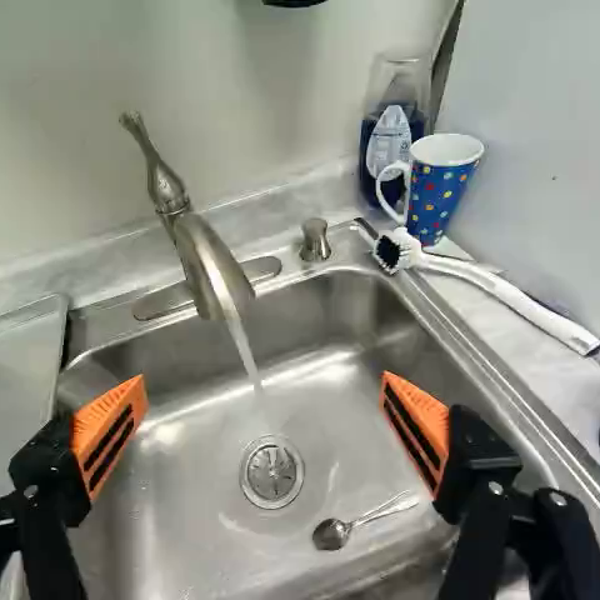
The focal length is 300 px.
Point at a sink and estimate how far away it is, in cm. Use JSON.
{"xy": [185, 525], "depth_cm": 47.7}
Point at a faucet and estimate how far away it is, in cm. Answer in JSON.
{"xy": [210, 268], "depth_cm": 24.2}
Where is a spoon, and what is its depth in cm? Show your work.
Position in the image: (334, 533)
Opposite edges: (314, 544), (409, 491)
Apparent span = √((409 − 314)² + (544 − 491)²) = 109 px
True span ≈ 16.4 cm
Depth = focal length × true span ÷ apparent span = 300 × 16.4 ÷ 109 = 45.1 cm
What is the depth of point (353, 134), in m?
0.492
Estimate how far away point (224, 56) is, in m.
0.371
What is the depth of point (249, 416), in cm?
56.3
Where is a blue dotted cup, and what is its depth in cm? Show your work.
Position in the image: (440, 193)
Opposite edges: (392, 163), (460, 197)
Apparent span = √((460 − 392)² + (197 − 163)²) = 76 px
True span ≈ 10.4 cm
Depth = focal length × true span ÷ apparent span = 300 × 10.4 ÷ 76 = 41.1 cm
